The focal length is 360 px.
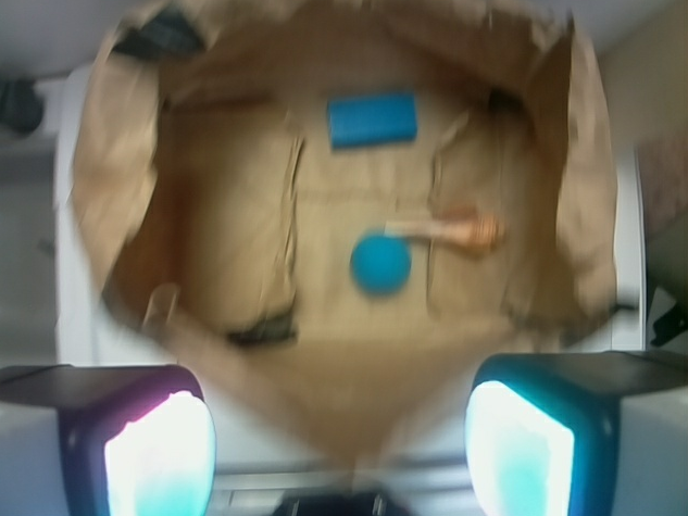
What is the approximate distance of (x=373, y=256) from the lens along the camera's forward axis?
22.9cm

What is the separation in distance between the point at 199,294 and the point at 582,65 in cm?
25.3

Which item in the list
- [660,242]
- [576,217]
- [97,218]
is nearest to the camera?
[97,218]

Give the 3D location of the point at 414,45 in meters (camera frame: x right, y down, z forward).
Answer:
(0.046, -0.137, 0.228)

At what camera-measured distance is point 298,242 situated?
0.254 m

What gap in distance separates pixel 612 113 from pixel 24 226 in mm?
497

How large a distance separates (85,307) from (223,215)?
12.1 cm

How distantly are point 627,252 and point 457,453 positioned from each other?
202 millimetres

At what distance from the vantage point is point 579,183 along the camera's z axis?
164 millimetres

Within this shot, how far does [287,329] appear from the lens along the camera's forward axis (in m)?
0.249

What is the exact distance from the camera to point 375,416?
149 mm

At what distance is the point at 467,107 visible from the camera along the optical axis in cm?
26.2

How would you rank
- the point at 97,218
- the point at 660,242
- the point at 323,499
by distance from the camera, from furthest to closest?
the point at 660,242
the point at 323,499
the point at 97,218

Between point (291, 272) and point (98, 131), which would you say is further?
point (291, 272)

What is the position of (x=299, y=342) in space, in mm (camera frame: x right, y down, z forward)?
(-31, 60, 251)

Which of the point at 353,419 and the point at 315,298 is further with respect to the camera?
the point at 315,298

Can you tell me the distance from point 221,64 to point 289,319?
6.86 inches

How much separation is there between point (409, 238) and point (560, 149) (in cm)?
10.9

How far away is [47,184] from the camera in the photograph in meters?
0.292

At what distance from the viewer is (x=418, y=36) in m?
0.203

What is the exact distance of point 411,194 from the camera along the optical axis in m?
0.262

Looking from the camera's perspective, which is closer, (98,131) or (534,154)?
(98,131)

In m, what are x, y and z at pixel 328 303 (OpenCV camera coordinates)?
(-0.011, 0.032, 0.254)
